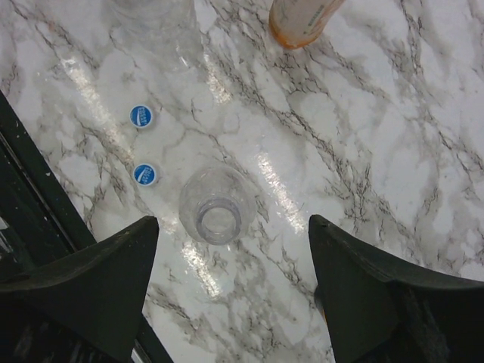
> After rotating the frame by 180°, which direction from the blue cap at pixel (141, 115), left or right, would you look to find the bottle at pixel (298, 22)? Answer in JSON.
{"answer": "left"}
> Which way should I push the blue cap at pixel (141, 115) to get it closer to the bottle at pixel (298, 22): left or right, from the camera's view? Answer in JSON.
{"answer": "right"}
